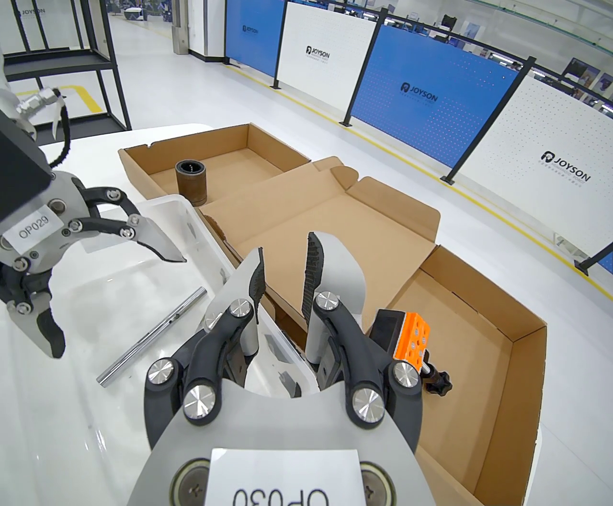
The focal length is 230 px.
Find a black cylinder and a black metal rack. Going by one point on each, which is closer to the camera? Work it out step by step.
Black cylinder: pixel (190, 171), depth ≈ 43.0 cm
Black metal rack: pixel (101, 121), depth ≈ 132.0 cm
Comparison: 43.0 < 132.0
Closer to the camera: black cylinder
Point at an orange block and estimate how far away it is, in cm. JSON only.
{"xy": [412, 345], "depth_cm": 24.2}
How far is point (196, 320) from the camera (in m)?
0.305
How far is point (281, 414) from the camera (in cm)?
6.0
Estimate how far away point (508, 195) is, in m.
1.956
